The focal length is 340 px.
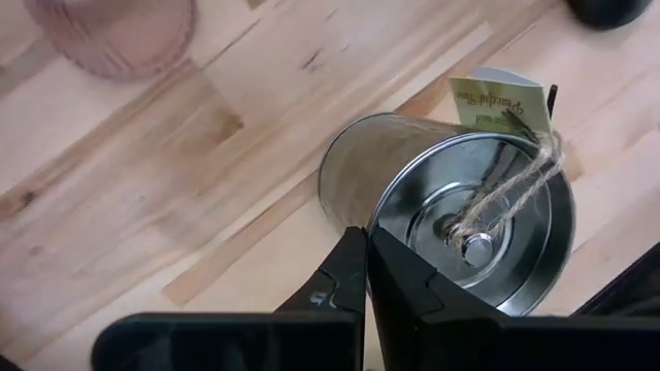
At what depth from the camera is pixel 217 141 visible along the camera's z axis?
18.4 cm

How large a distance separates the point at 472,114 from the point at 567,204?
48 millimetres

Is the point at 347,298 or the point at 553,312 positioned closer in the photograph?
the point at 347,298

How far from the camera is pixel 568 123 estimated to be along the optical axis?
235 millimetres

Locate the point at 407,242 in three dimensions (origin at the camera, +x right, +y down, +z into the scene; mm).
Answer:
(26, 19, 117)

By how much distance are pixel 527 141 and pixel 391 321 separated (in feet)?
0.25

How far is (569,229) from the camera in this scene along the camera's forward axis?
0.406 ft

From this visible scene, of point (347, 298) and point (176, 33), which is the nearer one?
point (347, 298)

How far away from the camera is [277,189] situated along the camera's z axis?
199mm

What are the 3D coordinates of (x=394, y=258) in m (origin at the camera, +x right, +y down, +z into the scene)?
(0.015, 0.017, 0.080)

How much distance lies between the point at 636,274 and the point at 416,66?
272mm

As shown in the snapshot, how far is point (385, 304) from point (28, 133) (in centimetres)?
19.2

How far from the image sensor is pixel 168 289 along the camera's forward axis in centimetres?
19.8

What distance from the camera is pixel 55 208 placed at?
174mm

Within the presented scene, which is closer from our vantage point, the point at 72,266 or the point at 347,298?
the point at 347,298

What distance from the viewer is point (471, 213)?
111mm

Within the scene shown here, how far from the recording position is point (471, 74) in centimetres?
20.9

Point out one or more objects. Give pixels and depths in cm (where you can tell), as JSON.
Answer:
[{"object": "rough twine string", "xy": [525, 195]}, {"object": "paper tag", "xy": [502, 103], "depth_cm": 11.9}, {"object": "tin", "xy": [454, 210], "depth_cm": 11.5}]
